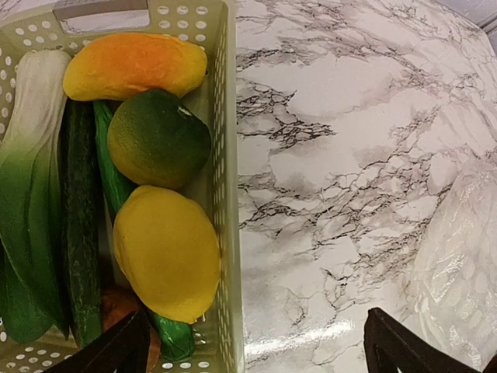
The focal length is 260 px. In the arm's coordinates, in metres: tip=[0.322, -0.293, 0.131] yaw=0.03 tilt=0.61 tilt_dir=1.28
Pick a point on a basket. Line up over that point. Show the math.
Basket: at (204, 22)
Where the gripper would land: (240, 302)
Error right in the picture ≈ -0.025 m
Error up in the picture ≈ 0.198 m
Picture right, in the arm's axes = (cos(yaw), sin(yaw)) = (cos(0.03), sin(0.03)) = (1.000, 0.030)
Picture up, in the arm's axes = (-sin(yaw), cos(yaw)) = (-0.030, 1.000)
Move = error right × picture right + error up × picture up = -0.025 × (1.000, 0.030) + 0.198 × (-0.030, 1.000) = (-0.031, 0.197) m
Target = tip + move = (0.322, -0.293) + (-0.031, 0.197) = (0.291, -0.096) m
Distance to move = √((-0.031)² + 0.197²) = 0.199 m
Lined up before the move (within 0.02 m)? 0.199 ≥ 0.02, so no
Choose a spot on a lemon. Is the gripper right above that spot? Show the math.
Lemon: at (166, 246)
Where the gripper would land: (240, 302)
Error right in the picture ≈ -0.039 m
Error up in the picture ≈ 0.030 m
Picture right, in the arm's axes = (cos(yaw), sin(yaw)) = (cos(0.03), sin(0.03)) = (1.000, 0.030)
Picture up, in the arm's axes = (-sin(yaw), cos(yaw)) = (-0.030, 1.000)
Move = error right × picture right + error up × picture up = -0.039 × (1.000, 0.030) + 0.030 × (-0.030, 1.000) = (-0.040, 0.029) m
Target = tip + move = (0.322, -0.293) + (-0.040, 0.029) = (0.282, -0.264) m
Distance to move = √((-0.040)² + 0.029²) = 0.049 m
Lined up (within 0.02 m)? 0.049 ≥ 0.02, so no
